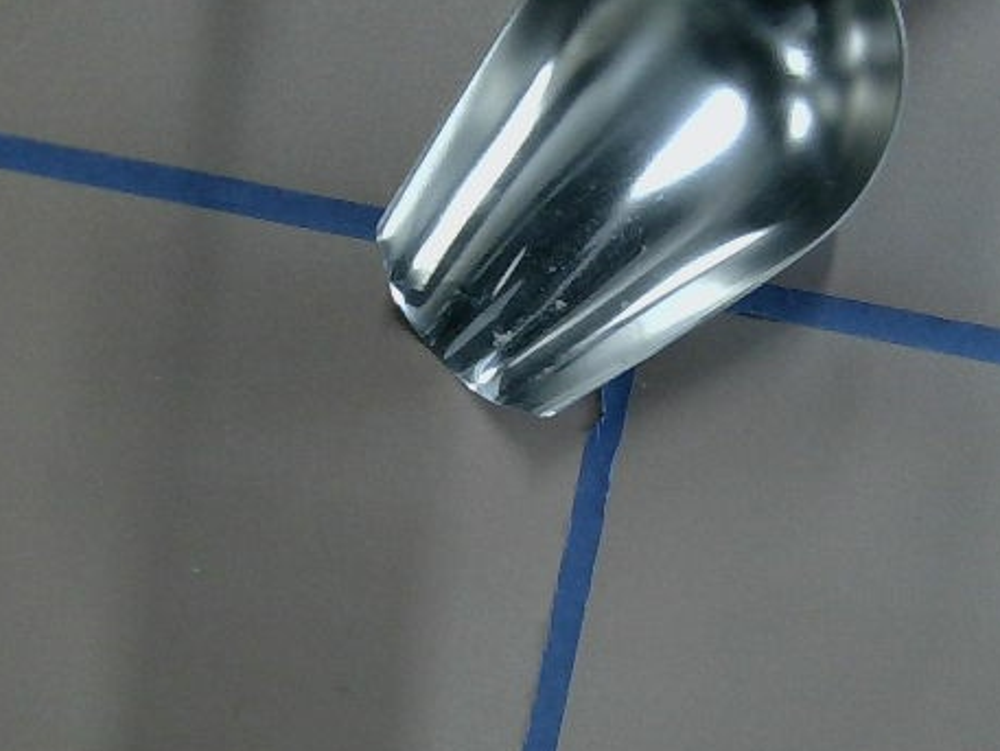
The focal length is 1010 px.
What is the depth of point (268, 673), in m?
0.313
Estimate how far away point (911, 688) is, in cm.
31.0
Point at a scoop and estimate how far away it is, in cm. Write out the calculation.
Position in the image: (675, 121)
Endpoints: (495, 41), (789, 262)
Apparent span = √((789 − 495)² + (262 − 41)²) = 368 px
Physical span ≈ 9.7 cm
Depth = focal length × physical span / apparent span = 1010 × 9.7 / 368 = 26.6 cm
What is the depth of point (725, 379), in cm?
30.2
